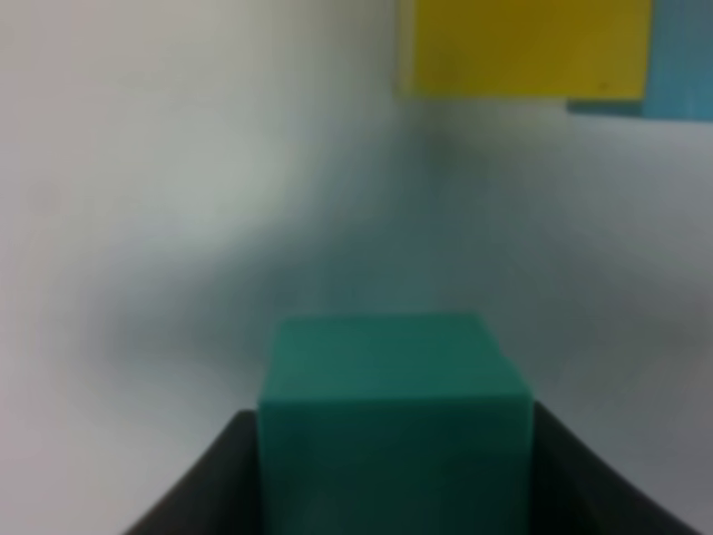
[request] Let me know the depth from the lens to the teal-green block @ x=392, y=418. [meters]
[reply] 0.109
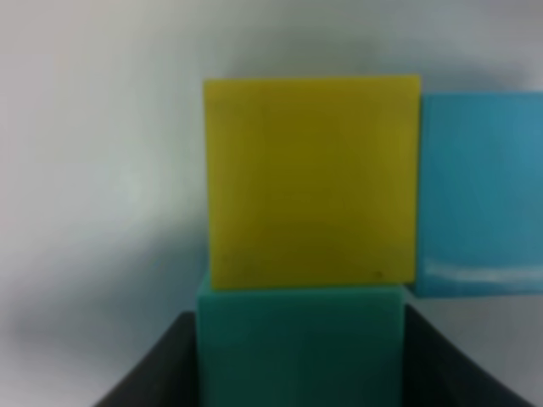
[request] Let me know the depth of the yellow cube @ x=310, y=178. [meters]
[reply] 0.104
